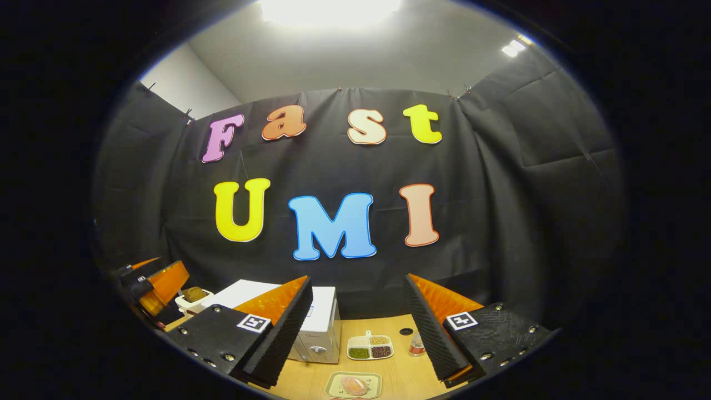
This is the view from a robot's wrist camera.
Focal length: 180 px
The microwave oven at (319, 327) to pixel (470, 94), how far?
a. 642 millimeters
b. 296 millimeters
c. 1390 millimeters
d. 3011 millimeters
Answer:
c. 1390 millimeters
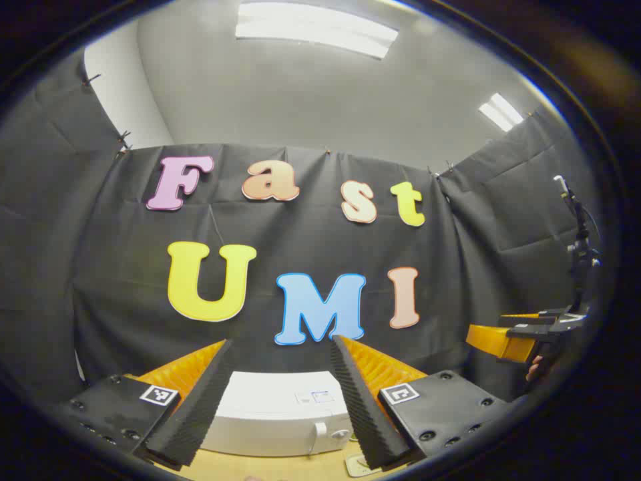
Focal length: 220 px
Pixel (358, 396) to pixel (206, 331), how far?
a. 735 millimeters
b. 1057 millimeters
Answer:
a. 735 millimeters
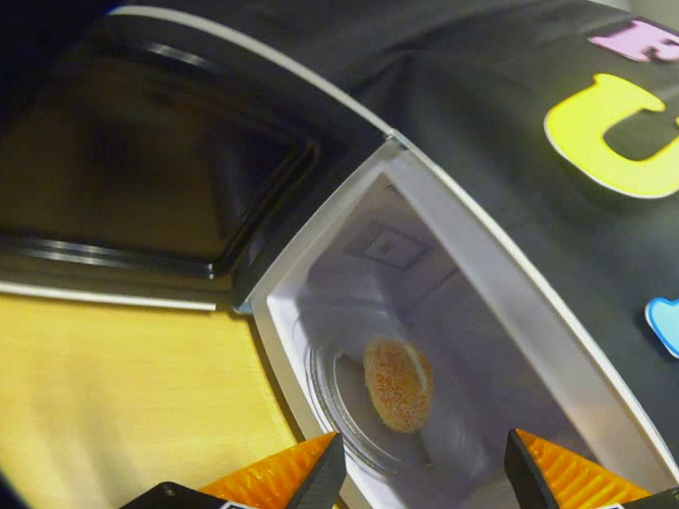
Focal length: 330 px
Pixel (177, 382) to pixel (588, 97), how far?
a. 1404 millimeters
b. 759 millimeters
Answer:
b. 759 millimeters
